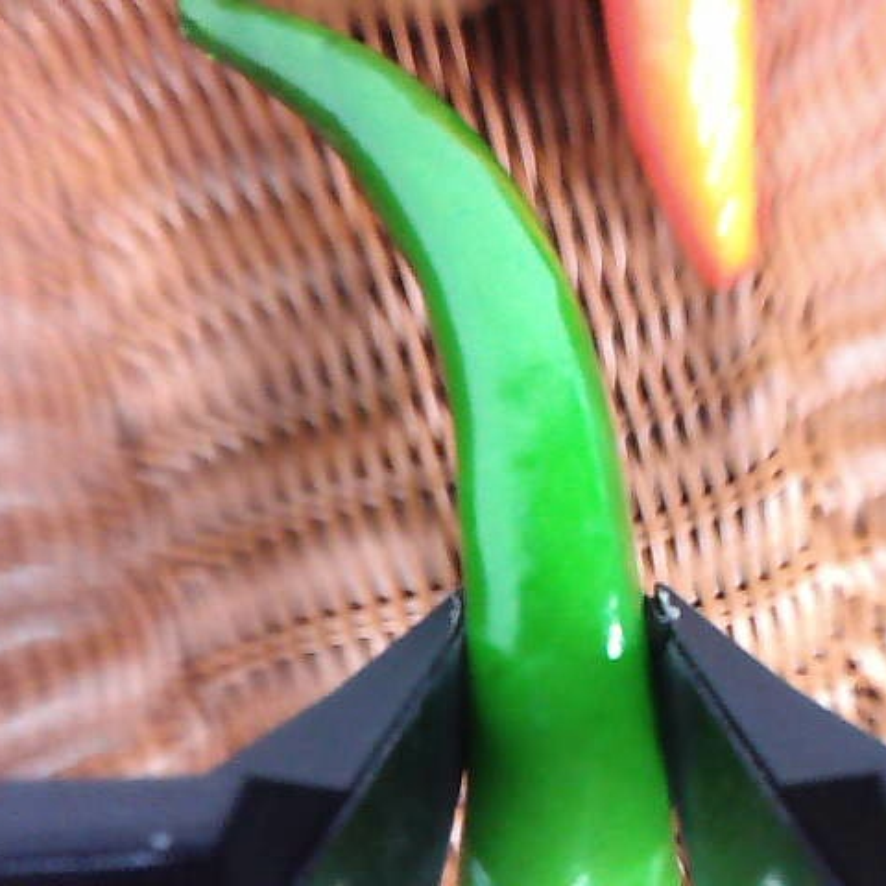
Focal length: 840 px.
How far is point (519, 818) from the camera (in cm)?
9.4
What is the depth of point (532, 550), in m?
0.099
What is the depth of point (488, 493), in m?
0.102
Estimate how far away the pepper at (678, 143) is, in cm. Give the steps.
Physical size ≈ 2.3 cm
Edge pixels: (633, 144), (751, 142)
Size in the image = √((751 - 633)² + (144 - 142)²) = 118 px
Depth = focal length · physical size / size in the image = 840 · 2.3 / 118 = 16.4 cm
